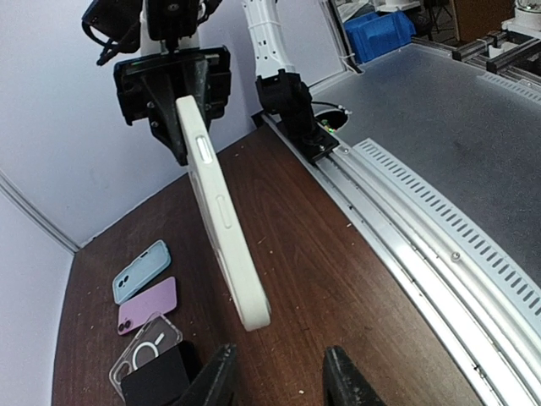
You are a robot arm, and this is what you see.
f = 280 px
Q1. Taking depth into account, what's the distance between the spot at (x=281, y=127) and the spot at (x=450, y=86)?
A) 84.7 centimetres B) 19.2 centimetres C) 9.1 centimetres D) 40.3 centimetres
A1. D)

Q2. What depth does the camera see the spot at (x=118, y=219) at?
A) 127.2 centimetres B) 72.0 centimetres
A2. B)

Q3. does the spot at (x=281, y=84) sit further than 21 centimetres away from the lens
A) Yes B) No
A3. A)

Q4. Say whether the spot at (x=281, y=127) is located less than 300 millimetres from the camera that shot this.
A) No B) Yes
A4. A)

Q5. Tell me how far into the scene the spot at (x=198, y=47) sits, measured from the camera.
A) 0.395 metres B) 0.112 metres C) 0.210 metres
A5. C)

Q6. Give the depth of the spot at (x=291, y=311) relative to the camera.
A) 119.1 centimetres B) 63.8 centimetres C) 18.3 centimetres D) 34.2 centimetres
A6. D)

